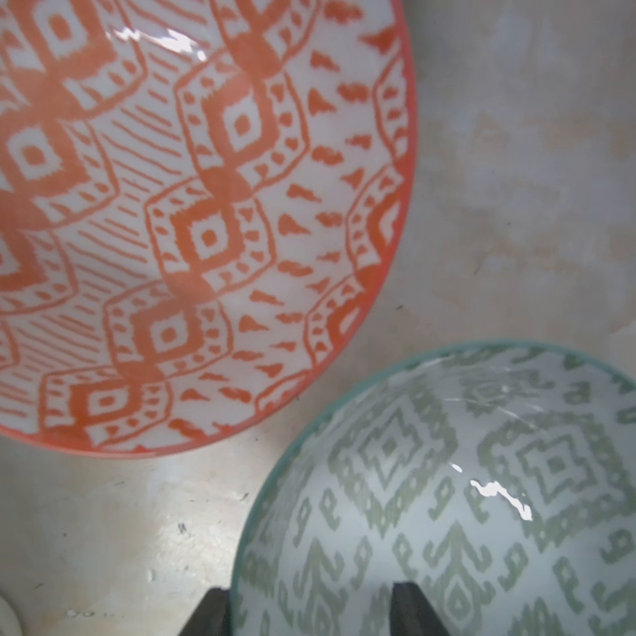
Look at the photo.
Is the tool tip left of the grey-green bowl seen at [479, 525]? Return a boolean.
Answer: true
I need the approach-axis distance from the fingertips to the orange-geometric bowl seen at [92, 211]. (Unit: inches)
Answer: Around 2.5in forward.
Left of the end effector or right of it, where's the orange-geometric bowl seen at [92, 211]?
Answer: Easy: left.
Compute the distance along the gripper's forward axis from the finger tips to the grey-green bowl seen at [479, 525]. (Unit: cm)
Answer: The grey-green bowl seen at [479, 525] is 2.9cm ahead.
